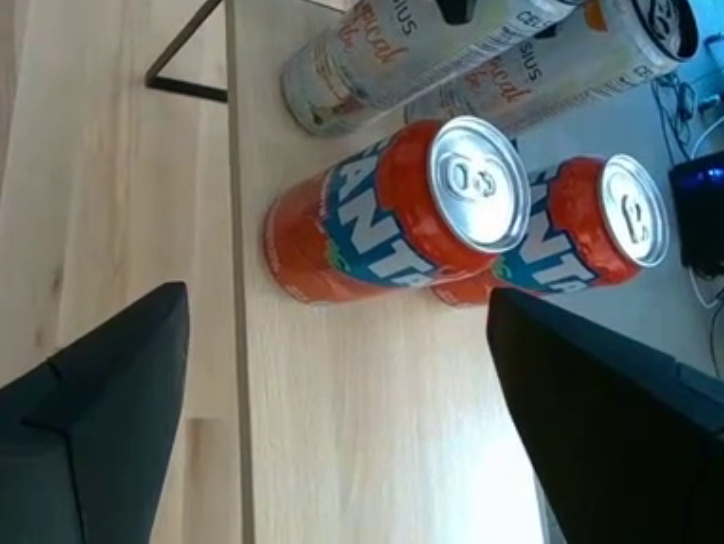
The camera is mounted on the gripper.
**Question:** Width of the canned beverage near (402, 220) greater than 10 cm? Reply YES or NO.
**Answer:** NO

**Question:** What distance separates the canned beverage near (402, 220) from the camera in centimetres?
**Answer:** I'd say 22.6 cm.

